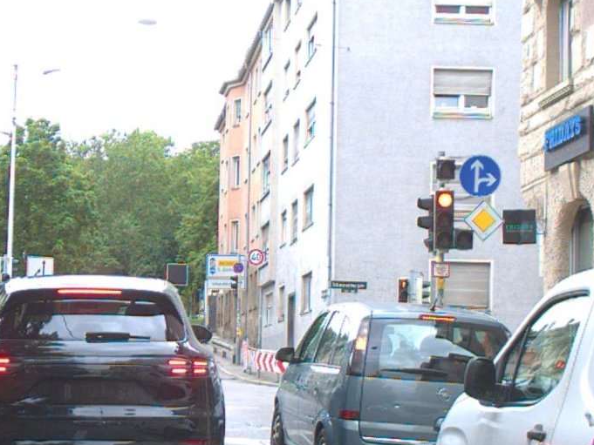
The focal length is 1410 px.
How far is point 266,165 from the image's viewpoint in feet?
195

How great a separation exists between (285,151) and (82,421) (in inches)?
1795

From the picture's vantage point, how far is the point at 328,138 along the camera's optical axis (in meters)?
43.2

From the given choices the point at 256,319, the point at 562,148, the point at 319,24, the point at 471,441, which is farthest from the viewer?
the point at 256,319

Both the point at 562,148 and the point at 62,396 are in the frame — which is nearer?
the point at 62,396

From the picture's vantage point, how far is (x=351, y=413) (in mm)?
10998

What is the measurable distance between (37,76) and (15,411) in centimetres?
4318

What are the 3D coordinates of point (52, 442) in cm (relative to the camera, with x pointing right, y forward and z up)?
(-163, 927, -141)

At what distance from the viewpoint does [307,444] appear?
12564mm

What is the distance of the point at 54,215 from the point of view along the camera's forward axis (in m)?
65.8

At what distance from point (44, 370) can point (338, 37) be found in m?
33.5

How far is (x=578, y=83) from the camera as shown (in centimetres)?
2101

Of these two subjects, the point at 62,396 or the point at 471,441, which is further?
the point at 62,396

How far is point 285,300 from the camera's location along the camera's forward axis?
53.8 meters

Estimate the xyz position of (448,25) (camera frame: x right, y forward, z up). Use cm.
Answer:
(437, 4246, 549)

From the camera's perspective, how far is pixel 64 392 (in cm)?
935

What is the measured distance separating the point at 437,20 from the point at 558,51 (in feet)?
66.8

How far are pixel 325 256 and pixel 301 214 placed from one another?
5.52m

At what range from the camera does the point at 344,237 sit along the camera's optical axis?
1634 inches

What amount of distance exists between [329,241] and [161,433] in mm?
32869

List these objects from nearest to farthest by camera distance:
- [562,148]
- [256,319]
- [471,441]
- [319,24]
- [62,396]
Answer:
[471,441], [62,396], [562,148], [319,24], [256,319]

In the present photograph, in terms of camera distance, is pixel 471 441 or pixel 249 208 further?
pixel 249 208

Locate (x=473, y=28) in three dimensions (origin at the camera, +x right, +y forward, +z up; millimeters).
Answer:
(5094, 42534, 5406)
